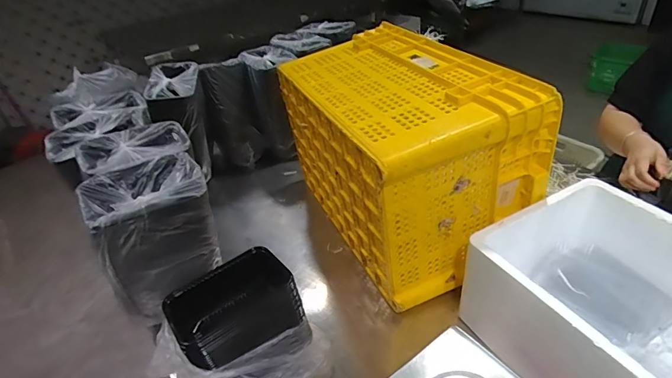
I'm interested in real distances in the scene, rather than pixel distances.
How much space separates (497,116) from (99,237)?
628 mm

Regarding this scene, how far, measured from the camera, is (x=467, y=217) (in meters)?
0.74

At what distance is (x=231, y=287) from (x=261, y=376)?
0.15 meters

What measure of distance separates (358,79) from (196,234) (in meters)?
0.44

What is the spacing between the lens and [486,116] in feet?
2.05

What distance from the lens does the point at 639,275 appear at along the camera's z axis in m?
0.71

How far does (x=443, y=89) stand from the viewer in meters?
0.72

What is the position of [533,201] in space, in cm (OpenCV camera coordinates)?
(35.4, 2.2, 73.0)

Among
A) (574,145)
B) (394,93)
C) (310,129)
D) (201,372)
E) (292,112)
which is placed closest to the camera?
(201,372)

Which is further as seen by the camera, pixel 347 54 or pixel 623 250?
pixel 347 54

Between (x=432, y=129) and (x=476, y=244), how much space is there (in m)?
0.20

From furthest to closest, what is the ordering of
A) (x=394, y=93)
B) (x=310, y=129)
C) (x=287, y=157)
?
(x=287, y=157)
(x=310, y=129)
(x=394, y=93)

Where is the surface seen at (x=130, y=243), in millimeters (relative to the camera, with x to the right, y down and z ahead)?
(-327, 86, 647)

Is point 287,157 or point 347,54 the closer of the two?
point 347,54

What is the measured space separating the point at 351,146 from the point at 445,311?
0.39 metres

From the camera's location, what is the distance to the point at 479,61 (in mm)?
765

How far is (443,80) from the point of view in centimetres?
74.8

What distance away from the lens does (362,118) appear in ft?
2.29

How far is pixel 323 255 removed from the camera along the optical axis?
3.146 ft

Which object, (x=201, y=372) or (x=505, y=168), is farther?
(x=505, y=168)

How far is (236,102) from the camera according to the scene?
124.2cm

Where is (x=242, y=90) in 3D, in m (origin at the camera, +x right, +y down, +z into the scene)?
(-0.273, -0.288, 1.191)

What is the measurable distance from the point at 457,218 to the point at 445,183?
96 mm
